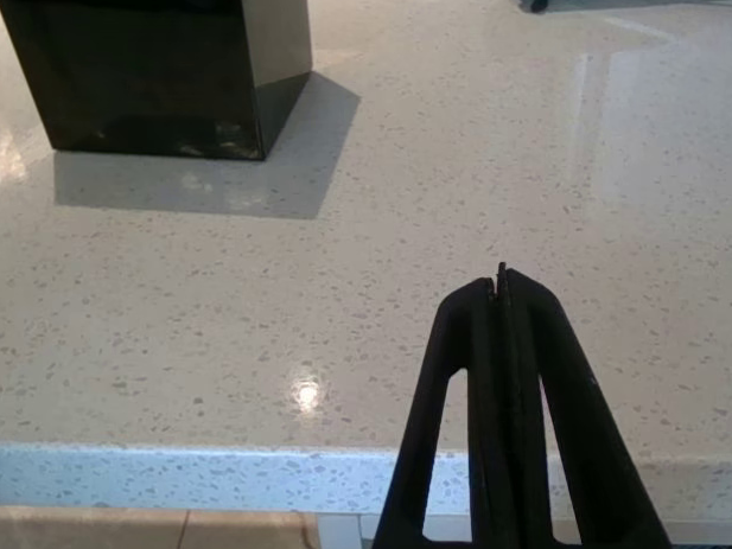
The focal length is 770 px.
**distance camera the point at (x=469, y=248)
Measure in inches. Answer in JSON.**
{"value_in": 15.6}

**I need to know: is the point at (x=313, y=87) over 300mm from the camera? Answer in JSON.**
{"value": true}

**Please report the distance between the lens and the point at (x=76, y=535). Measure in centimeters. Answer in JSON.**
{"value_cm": 126.4}

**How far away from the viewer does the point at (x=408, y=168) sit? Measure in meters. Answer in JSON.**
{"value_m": 0.458}

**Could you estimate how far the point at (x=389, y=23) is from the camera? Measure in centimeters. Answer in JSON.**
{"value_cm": 62.4}

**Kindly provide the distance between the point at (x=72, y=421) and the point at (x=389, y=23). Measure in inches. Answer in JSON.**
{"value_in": 16.6}

